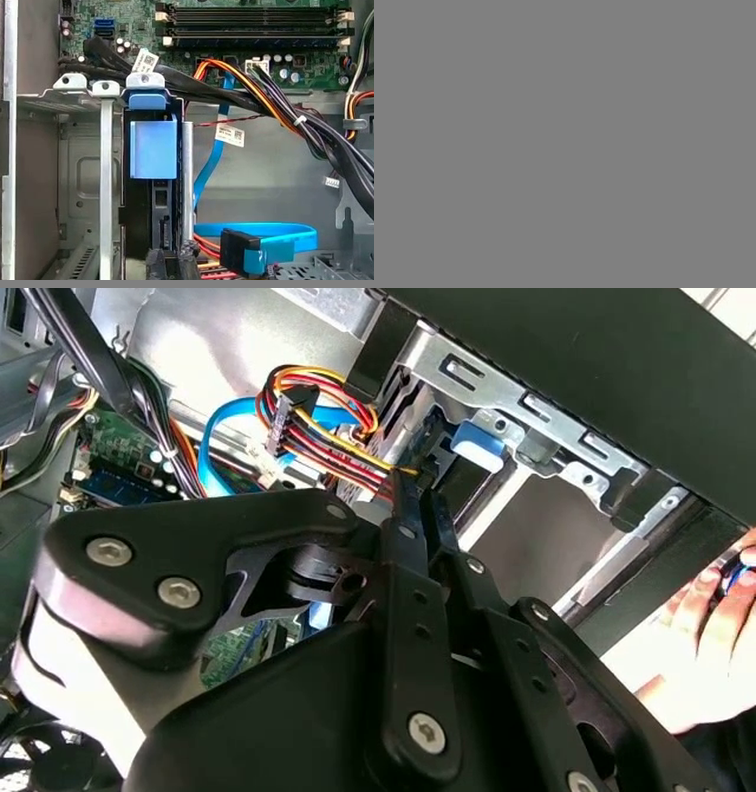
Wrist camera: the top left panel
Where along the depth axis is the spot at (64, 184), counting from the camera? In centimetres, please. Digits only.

30.6

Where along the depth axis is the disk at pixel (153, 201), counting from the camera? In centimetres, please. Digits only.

16.7

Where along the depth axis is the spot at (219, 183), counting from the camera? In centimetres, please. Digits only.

32.5

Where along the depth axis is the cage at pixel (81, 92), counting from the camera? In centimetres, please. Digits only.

16.4

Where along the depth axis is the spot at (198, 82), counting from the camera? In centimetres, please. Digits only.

23.7

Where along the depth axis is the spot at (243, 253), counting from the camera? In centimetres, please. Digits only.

16.3

